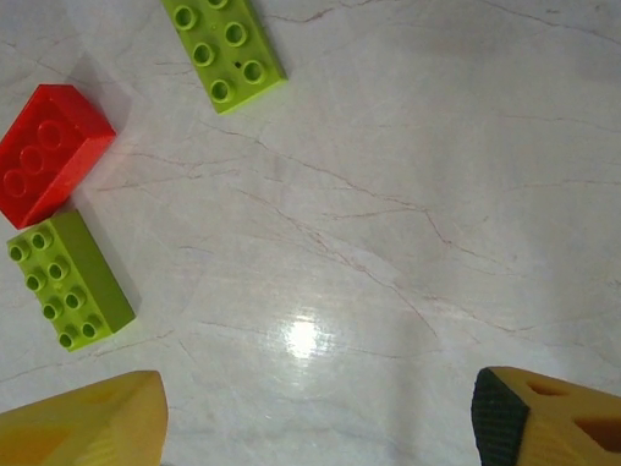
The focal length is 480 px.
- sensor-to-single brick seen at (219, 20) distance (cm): 19
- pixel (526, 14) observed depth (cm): 17
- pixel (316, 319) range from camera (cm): 22
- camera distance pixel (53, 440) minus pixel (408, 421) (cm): -15
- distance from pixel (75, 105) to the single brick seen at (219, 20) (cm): 8
